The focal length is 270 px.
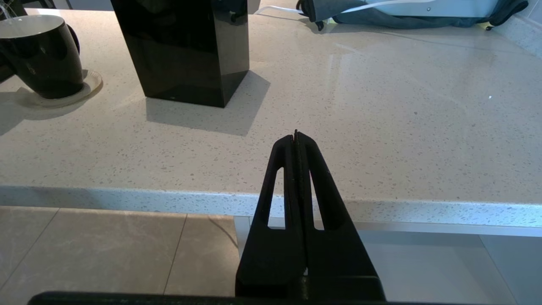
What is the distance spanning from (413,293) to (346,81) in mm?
1004

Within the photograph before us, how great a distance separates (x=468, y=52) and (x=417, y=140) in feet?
1.135

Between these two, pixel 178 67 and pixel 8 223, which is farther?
pixel 8 223

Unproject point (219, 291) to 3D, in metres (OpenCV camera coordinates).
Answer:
(-0.215, 0.522, 1.035)

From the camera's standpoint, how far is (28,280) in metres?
1.065

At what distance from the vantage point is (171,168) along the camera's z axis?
1.001ft

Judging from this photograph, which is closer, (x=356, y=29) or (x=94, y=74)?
(x=94, y=74)

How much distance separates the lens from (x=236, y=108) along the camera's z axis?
1.278 feet

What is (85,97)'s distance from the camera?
40.8 centimetres

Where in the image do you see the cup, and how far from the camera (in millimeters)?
[42,59], 355 millimeters

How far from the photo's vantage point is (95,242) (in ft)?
3.821

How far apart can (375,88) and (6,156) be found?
19.99 inches

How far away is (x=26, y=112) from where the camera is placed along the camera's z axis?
0.382 meters

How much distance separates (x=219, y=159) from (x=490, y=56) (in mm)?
572

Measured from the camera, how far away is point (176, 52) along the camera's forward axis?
13.63 inches

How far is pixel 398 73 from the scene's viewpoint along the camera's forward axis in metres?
0.478

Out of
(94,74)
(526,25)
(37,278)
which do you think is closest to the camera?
(94,74)

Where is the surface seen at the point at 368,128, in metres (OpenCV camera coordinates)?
(0.126, -0.036, 0.366)
